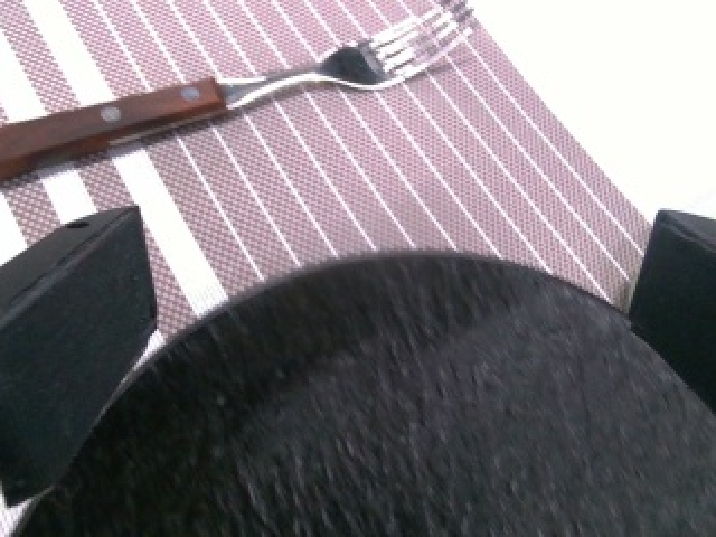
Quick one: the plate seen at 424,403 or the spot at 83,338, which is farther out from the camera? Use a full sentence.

Comparing the plate seen at 424,403 and the spot at 83,338, the more distant object is the plate seen at 424,403.

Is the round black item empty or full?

It looks empty.

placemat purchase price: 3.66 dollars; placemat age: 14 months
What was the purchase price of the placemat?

The placemat's purchase price was 3.66 dollars.

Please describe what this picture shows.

A fork with a wooden handle lies on a pink and white striped placemat beside a round black dish, with dark gripper fingers at the left and right edges.

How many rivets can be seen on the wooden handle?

Two rivets.

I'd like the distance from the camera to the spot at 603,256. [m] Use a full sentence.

The camera sees the spot at 603,256 at a depth of 0.180 meters.

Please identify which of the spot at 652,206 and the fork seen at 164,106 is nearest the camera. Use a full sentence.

The spot at 652,206 and the fork seen at 164,106 differ in depth, and the closer of them is the fork seen at 164,106.

